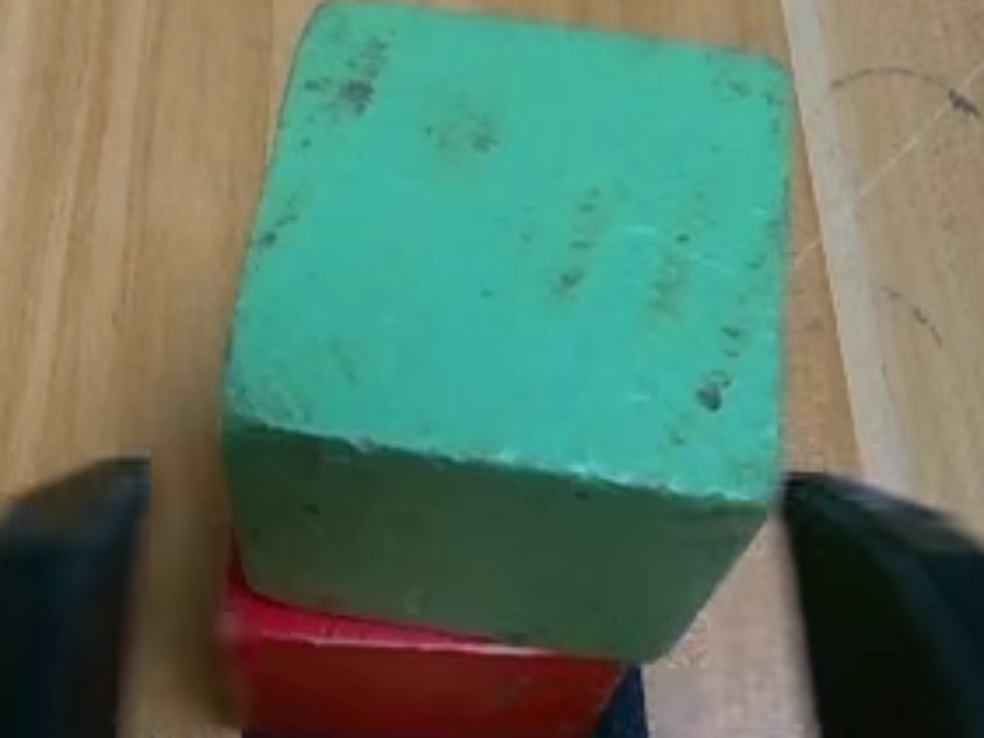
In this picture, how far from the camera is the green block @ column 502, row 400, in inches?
Maybe 3.6 in.
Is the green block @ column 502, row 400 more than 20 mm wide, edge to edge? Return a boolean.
true
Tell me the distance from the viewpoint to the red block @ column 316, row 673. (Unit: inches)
Roughly 5.6 in from the viewpoint.
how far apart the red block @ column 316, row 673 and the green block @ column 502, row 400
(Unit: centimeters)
That's roughly 5.7 cm.
